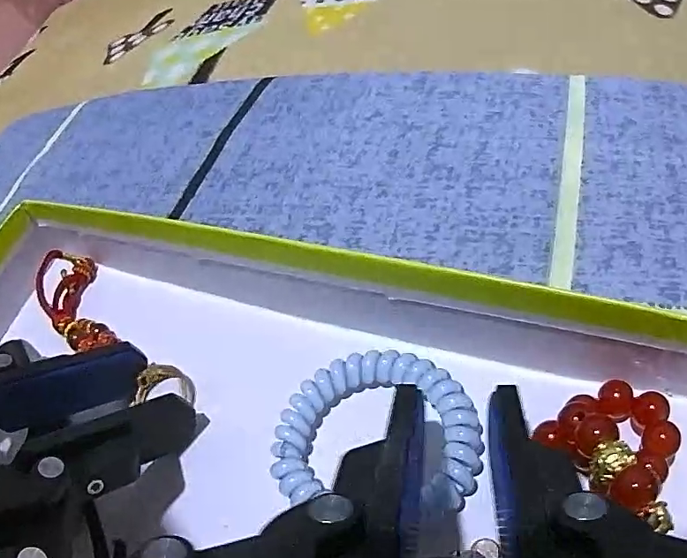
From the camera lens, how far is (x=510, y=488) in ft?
0.265

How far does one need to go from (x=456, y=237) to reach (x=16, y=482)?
0.148m

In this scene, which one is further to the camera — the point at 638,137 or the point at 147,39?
the point at 147,39

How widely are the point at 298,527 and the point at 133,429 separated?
79mm

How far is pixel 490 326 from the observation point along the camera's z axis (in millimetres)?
134

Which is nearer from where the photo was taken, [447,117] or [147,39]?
[447,117]

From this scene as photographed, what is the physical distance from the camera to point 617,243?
0.507 feet

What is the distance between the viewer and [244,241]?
0.158 m

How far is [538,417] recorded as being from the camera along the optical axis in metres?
0.131

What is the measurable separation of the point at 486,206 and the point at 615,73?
221 mm

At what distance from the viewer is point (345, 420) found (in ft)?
0.482

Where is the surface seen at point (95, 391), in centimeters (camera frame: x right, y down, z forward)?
(-8.0, 3.5, 15.8)

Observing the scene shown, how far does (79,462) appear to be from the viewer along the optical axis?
0.121m

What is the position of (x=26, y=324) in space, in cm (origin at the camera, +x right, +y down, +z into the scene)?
(-14.4, 2.0, 21.4)

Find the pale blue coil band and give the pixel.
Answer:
(368, 426)

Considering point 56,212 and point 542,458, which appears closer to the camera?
point 542,458

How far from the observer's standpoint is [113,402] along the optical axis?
0.538 feet

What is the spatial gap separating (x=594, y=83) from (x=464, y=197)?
8.7 cm
